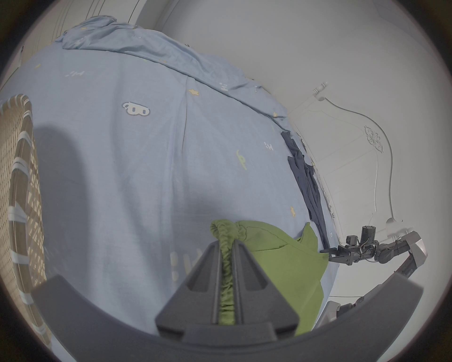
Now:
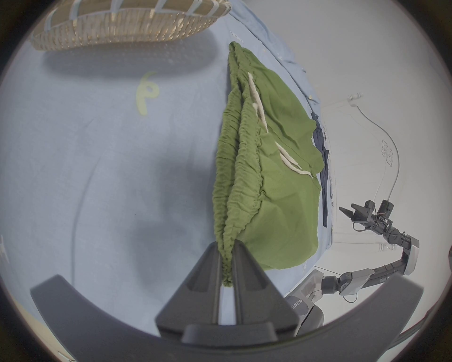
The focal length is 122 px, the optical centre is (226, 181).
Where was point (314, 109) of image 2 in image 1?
[283, 125]
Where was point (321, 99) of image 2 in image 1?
[286, 104]
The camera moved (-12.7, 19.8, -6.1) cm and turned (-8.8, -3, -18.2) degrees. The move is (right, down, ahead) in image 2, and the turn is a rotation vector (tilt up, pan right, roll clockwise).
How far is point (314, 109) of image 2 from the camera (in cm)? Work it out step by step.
Same point in image 1: (283, 125)
Lens distortion: too large to triangulate
Depth by eye ~ 67.3 cm
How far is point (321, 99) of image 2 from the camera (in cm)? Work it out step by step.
Same point in image 1: (286, 104)
Lens distortion: too large to triangulate
Depth by eye ~ 102.1 cm
